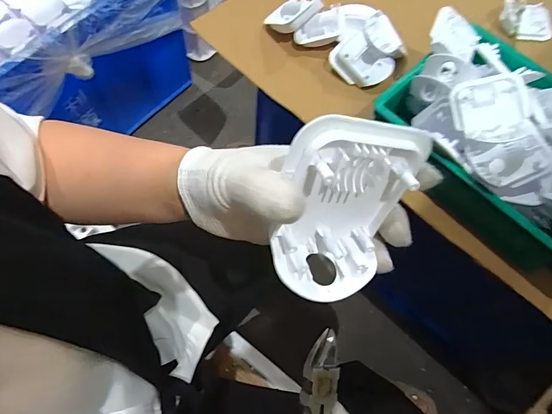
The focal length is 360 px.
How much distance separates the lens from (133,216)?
11.87 inches

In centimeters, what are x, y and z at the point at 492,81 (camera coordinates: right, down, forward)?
(28.5, -16.5, 49.3)

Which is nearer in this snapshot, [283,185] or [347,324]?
[283,185]

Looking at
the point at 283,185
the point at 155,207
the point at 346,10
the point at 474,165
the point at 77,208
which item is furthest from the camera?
the point at 346,10

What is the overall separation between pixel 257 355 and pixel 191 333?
0.15m

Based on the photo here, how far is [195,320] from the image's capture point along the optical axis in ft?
1.43

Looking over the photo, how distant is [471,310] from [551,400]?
1.201 ft

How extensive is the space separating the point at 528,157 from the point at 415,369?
553 millimetres

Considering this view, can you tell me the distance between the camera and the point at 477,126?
49.7 centimetres

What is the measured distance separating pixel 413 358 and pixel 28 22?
1238 mm

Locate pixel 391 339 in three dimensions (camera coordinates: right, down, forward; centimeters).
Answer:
(27.4, 31.6, 85.8)

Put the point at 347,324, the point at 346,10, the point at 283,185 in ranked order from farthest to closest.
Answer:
1. the point at 347,324
2. the point at 346,10
3. the point at 283,185

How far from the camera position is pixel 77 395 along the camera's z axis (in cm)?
21.7

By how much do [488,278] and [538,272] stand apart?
18.1 cm

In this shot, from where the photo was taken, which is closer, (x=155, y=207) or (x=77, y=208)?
(x=155, y=207)

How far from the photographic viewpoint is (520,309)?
68.0 centimetres

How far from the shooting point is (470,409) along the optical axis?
77.0 centimetres

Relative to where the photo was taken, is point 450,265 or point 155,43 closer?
point 450,265

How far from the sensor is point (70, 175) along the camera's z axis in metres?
0.30

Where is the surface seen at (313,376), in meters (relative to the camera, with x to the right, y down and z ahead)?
(0.021, 0.093, 0.196)

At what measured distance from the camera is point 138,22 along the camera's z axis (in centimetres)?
79.7

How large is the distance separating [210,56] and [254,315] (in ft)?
2.71

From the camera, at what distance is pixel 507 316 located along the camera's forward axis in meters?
0.70
